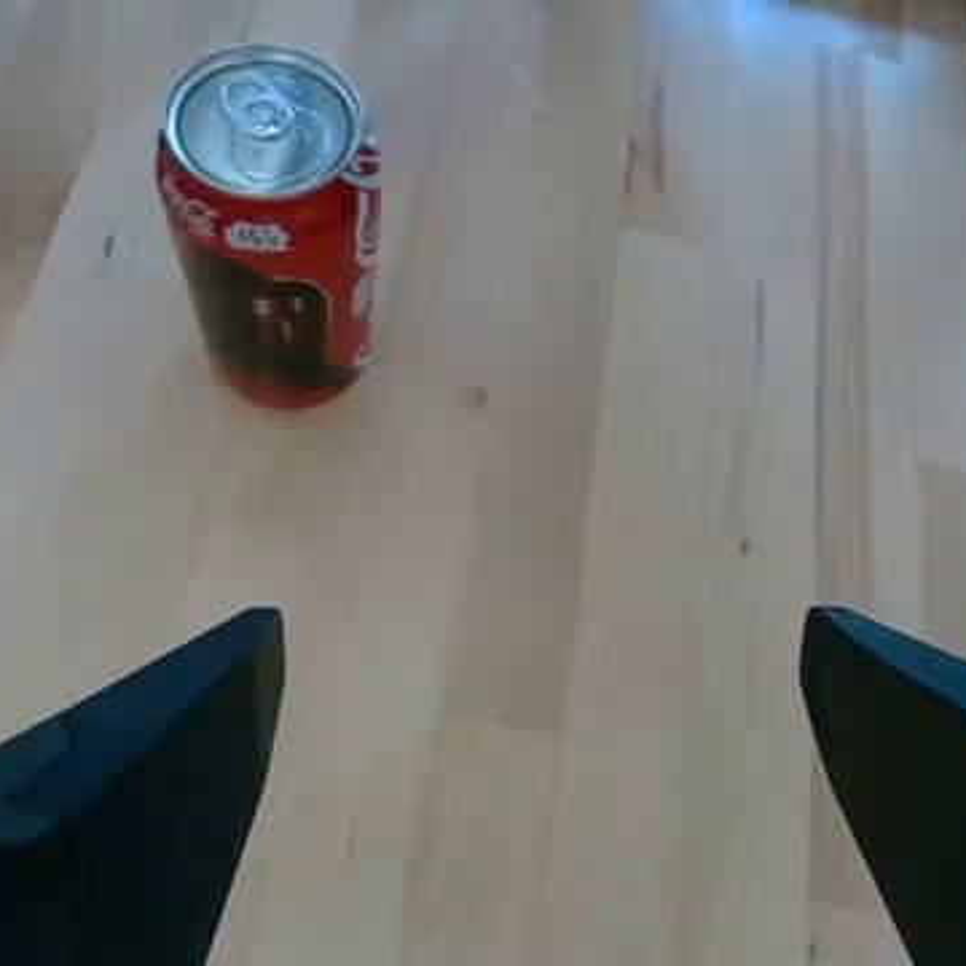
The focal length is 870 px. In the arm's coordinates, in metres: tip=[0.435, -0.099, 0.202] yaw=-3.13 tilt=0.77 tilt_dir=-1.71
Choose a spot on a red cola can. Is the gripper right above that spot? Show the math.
Red cola can: at (269, 151)
Where the gripper would land: (399, 784)
Gap right in the image ≈ -0.050 m
Gap up in the image ≈ 0.154 m
Image right, in the arm's axes = (cos(yaw), sin(yaw)) = (cos(-3.13), sin(-3.13)) = (-1.000, -0.012)
Image up, in the arm's axes = (-sin(yaw), cos(yaw)) = (0.012, -1.000)
Move = gap right * image right + gap up * image up = -0.050 * (-1.000, -0.012) + 0.154 * (0.012, -1.000) = (0.052, -0.153) m
Goal = tip + move = (0.435, -0.099) + (0.052, -0.153) = (0.487, -0.252) m
Length of the move = sqrt(0.052^2 + (-0.153)^2) = 0.162 m
Lined up (within 0.02 m)? 0.162 >= 0.02, so no
